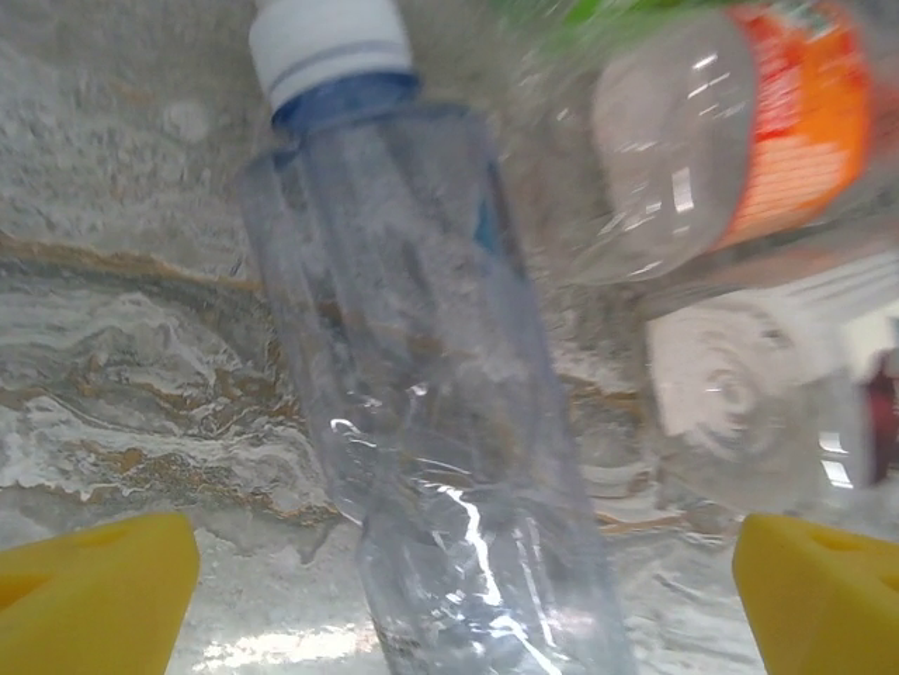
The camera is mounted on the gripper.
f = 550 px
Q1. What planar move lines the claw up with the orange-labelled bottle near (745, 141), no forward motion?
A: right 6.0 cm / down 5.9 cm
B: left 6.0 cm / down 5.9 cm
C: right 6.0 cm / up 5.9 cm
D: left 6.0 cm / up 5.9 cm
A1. C

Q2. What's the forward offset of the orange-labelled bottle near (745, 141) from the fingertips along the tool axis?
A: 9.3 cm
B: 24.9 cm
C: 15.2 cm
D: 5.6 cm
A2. D

